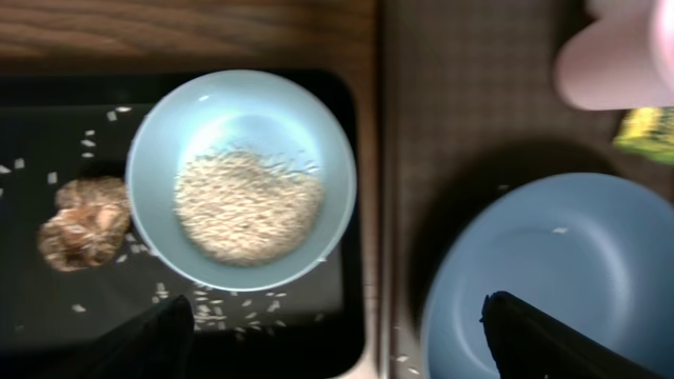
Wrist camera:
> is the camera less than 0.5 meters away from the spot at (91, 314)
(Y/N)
Y
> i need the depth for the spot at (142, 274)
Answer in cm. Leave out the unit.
22.4
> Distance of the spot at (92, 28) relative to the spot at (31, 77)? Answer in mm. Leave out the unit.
48
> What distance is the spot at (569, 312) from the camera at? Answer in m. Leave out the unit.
0.262
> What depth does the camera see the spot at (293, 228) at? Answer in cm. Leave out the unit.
21.7
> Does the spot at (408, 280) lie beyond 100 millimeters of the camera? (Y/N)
Y
